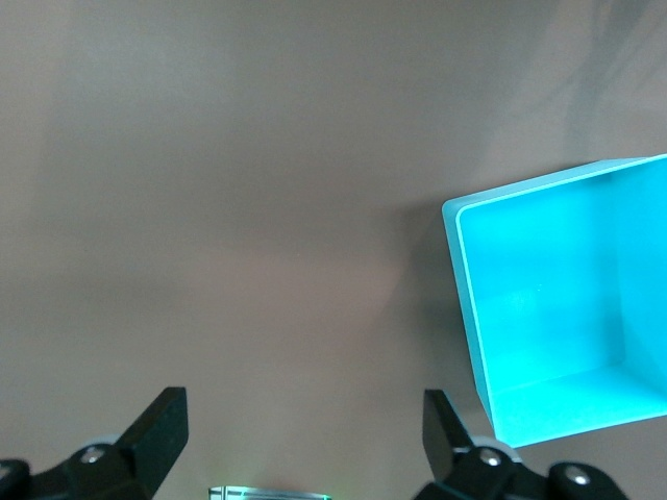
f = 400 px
Q: Distance, the point at 275,449 to the box at pixel 465,280?
A: 401 mm
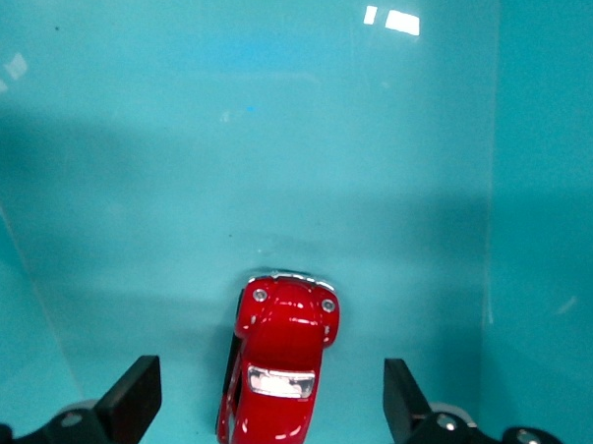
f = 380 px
Q: Distance, the red beetle toy at pixel 276,383 to the point at 106,94?
A: 138 mm
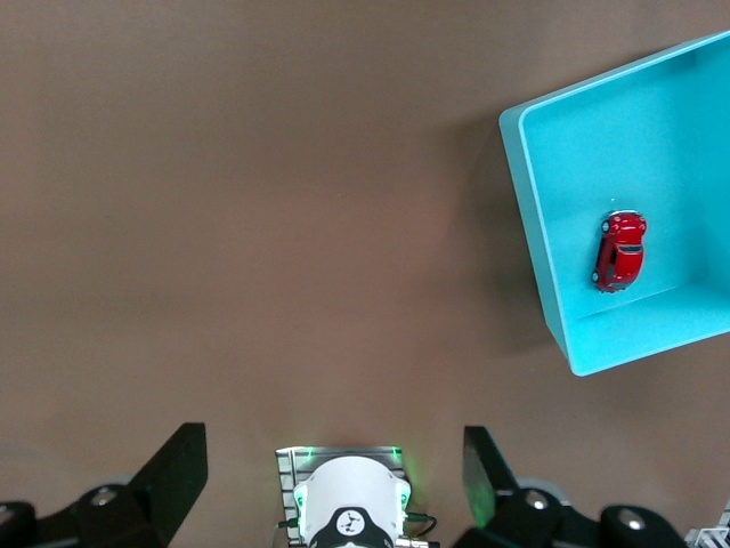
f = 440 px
Q: Distance, the point at 548,110 to the toy at pixel 618,252?
A: 194 mm
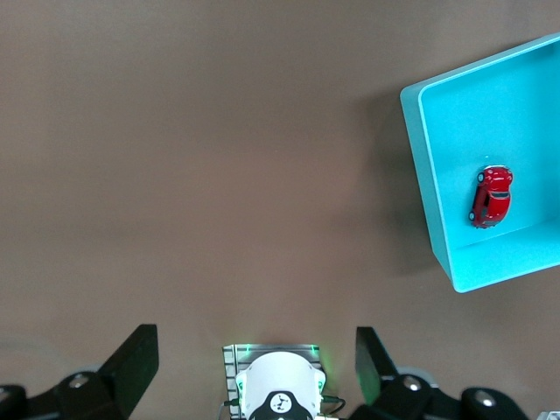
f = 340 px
Q: Distance, the toy at pixel 490,196 to the box at pixel 429,192?
A: 122 mm
